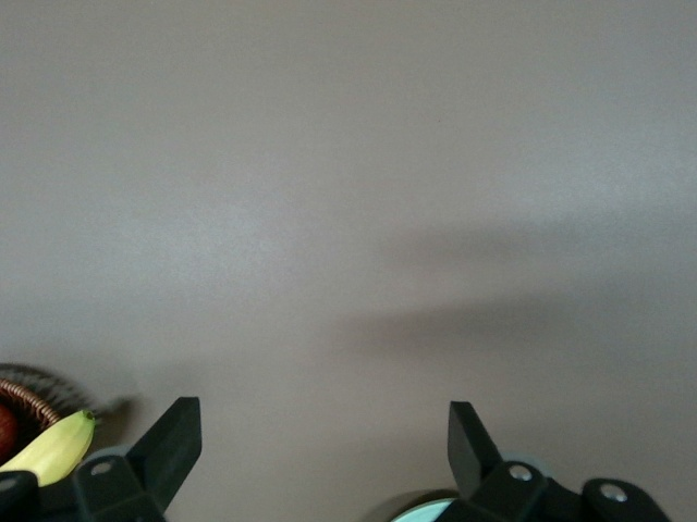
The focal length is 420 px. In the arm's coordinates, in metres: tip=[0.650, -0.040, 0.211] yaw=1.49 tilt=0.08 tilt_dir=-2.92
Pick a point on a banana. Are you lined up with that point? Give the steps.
Banana: at (49, 452)
Spot straight below the gripper: (346, 332)
Error right in the image ≈ -0.227 m
Error up in the image ≈ -0.081 m
Image right, in the arm's axes = (cos(yaw), sin(yaw)) = (cos(1.49), sin(1.49)) = (0.081, 0.997)
Image up, in the arm's axes = (-sin(yaw), cos(yaw)) = (-0.997, 0.081)
Move = error right × image right + error up × image up = -0.227 × (0.081, 0.997) + (-0.081) × (-0.997, 0.081) = (0.062, -0.233) m
Goal = tip + move = (0.650, -0.040) + (0.062, -0.233) = (0.712, -0.273) m
Distance to move = √(0.062² + (-0.233)²) = 0.241 m
Lined up (within 0.02 m)? 0.241 ≥ 0.02, so no
